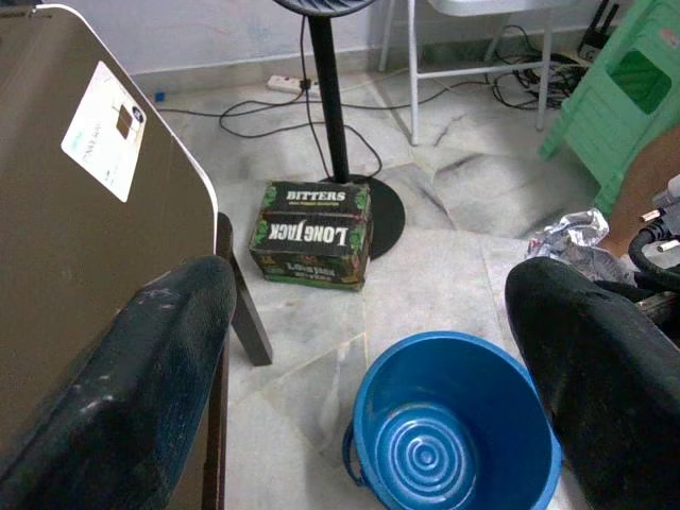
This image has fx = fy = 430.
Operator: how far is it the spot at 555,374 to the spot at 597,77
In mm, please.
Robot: 1139 mm.
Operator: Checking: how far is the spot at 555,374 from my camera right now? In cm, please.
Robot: 7.9 cm.
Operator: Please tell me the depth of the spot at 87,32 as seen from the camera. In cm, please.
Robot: 28.8 cm.
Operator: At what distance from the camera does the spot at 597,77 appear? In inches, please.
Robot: 38.6 in.
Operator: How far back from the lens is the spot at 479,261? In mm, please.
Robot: 1005 mm.
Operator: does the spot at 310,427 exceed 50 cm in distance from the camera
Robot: Yes.
